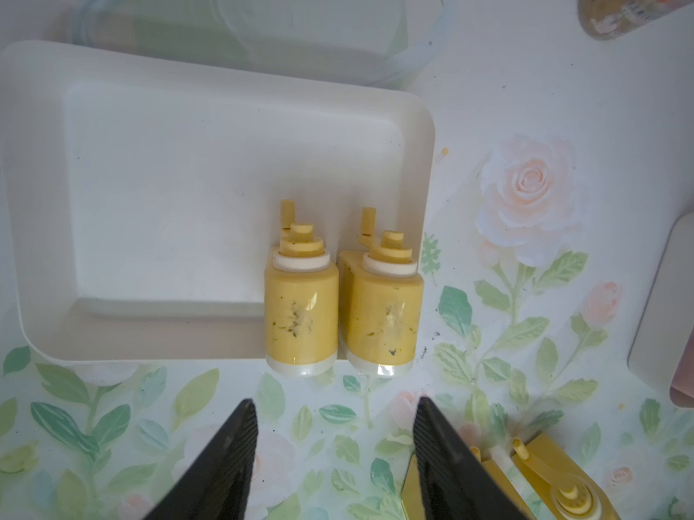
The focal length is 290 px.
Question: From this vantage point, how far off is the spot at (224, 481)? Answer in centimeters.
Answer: 7.0

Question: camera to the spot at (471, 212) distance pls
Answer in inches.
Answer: 10.5

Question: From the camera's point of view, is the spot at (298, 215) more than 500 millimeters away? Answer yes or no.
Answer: No.

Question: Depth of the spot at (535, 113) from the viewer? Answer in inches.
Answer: 10.1

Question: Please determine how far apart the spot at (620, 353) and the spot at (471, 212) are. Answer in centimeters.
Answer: 24.0

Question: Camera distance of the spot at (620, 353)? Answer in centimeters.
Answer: 33.1

